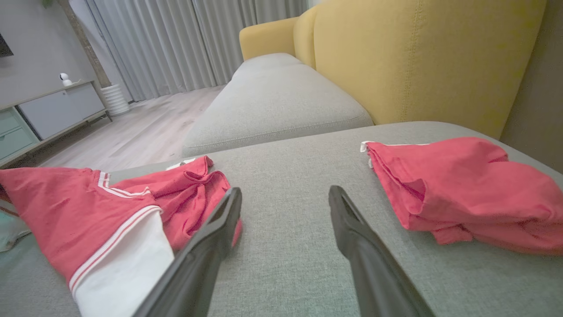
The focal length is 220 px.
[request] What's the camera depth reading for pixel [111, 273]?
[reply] 177 mm
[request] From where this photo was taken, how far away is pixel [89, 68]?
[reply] 2728 mm
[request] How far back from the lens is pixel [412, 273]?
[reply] 165 mm
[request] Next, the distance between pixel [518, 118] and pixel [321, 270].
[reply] 671 mm
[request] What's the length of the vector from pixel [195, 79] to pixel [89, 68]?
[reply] 1357 mm
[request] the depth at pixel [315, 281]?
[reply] 171 mm
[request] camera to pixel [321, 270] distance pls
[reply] 178 mm
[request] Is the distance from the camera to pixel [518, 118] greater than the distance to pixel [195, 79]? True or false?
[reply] false
